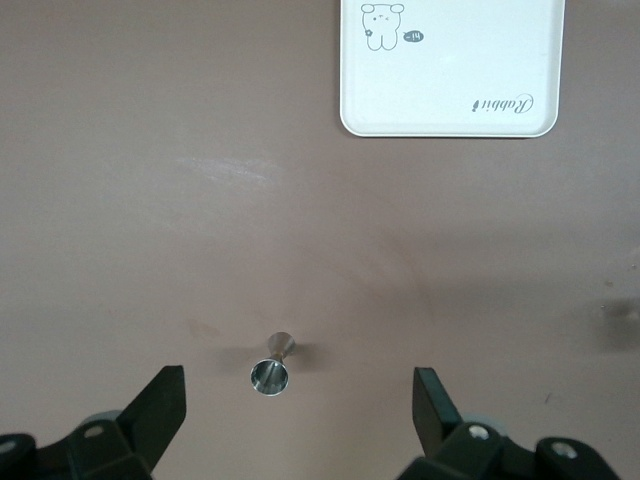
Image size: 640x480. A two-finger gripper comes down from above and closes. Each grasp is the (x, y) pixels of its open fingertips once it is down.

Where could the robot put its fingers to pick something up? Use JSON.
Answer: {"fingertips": [[247, 361], [297, 376]]}

